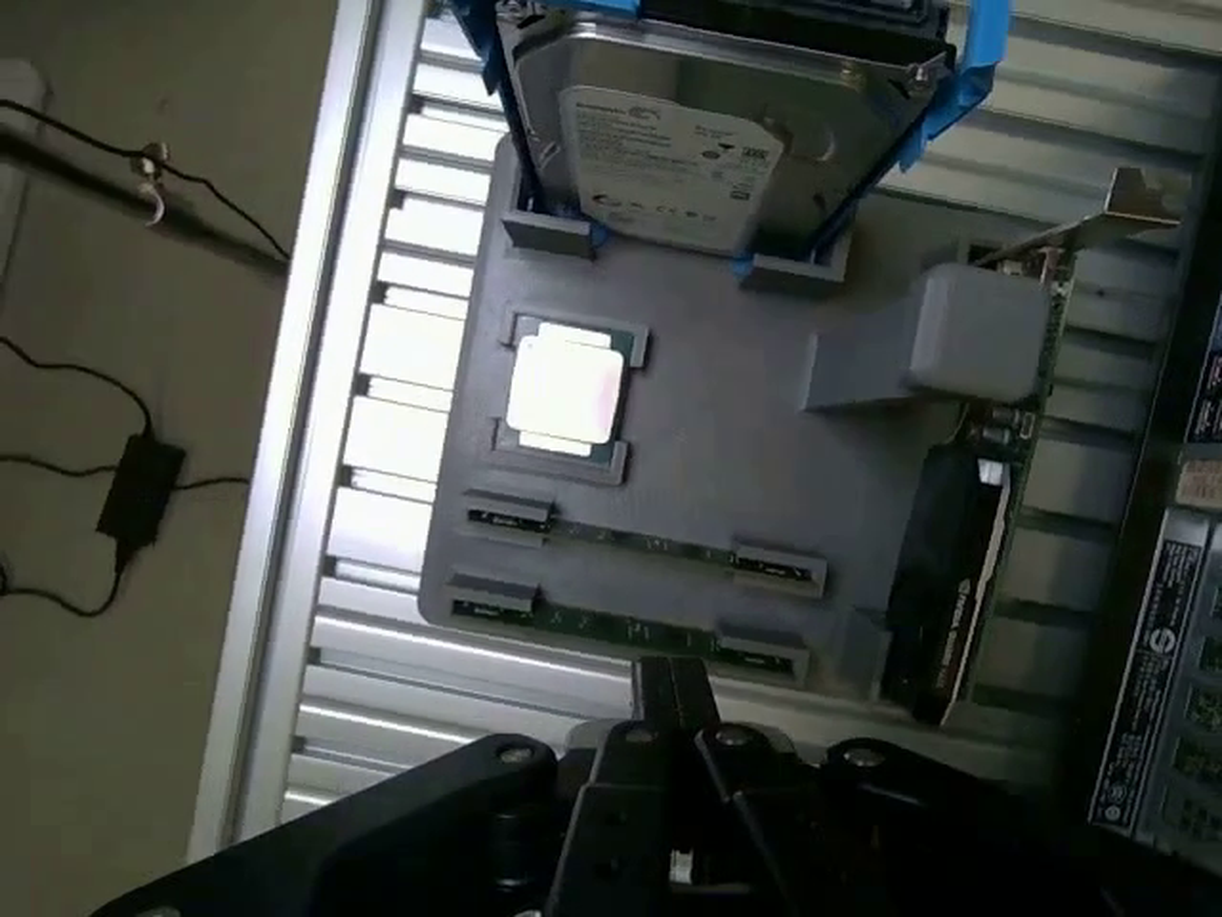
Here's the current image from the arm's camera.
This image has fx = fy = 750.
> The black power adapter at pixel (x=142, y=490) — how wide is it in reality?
10 centimetres
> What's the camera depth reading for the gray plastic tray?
31 centimetres
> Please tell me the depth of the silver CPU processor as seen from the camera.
19 centimetres
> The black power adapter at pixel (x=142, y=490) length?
21 centimetres
